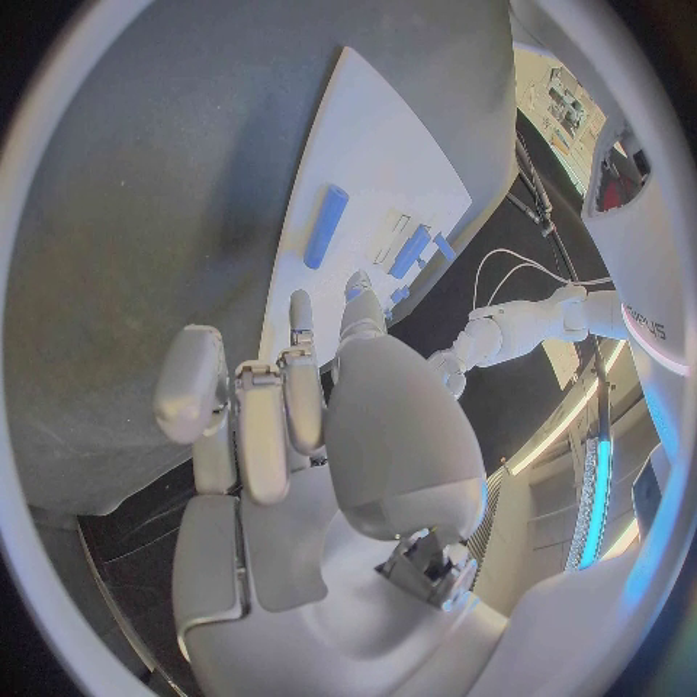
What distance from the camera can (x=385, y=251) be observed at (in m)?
0.202

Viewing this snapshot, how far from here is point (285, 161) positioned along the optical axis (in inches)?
3.24

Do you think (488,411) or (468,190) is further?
(488,411)

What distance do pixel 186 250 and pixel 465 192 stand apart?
367 millimetres

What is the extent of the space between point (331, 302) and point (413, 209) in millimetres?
131

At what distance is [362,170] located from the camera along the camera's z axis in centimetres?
11.2

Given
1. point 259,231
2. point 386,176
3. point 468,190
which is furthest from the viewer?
point 468,190

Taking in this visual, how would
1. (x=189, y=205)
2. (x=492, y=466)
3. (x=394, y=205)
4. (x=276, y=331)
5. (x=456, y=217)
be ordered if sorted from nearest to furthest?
1. (x=189, y=205)
2. (x=394, y=205)
3. (x=276, y=331)
4. (x=456, y=217)
5. (x=492, y=466)

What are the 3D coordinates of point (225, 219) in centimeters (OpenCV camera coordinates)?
(-6.1, -5.4, 8.3)

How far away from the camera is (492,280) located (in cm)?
64.7

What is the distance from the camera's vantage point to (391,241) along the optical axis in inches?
7.63

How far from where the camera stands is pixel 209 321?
123 mm

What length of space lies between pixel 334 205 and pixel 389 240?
4.04 inches

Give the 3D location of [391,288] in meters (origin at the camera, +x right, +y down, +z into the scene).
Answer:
(0.091, -0.088, 0.345)

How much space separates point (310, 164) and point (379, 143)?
52mm

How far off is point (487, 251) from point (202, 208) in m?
0.891

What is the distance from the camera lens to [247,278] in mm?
124

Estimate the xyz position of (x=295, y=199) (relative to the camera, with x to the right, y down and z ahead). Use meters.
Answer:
(-0.027, -0.070, 0.101)

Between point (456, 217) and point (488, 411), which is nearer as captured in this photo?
point (456, 217)

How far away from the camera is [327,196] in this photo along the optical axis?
0.105 meters

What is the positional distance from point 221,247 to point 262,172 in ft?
0.133

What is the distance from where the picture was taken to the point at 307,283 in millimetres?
173

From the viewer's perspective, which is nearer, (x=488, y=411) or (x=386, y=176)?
(x=386, y=176)
